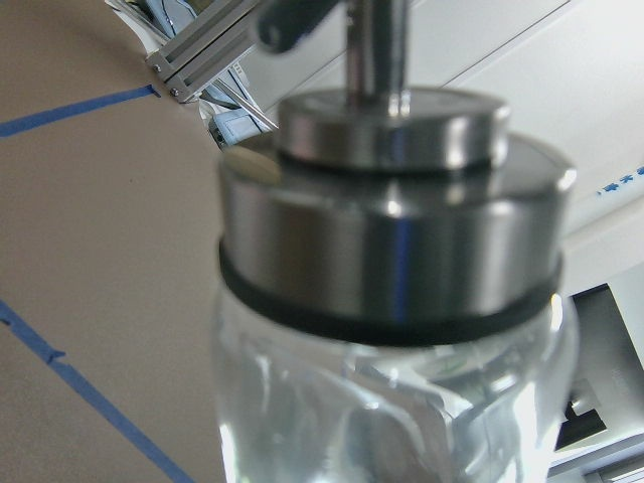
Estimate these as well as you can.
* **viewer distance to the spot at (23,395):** 23.6 centimeters
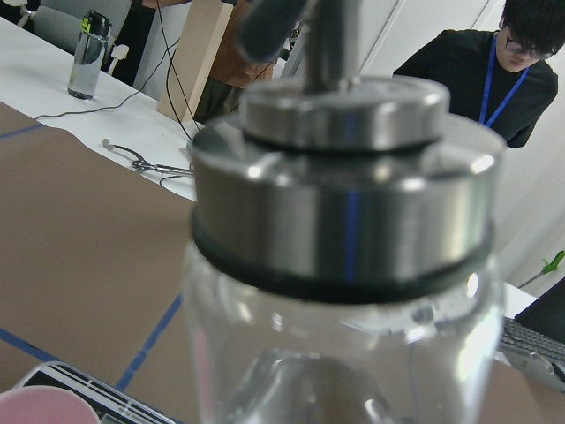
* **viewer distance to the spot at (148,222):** 64.8 centimeters
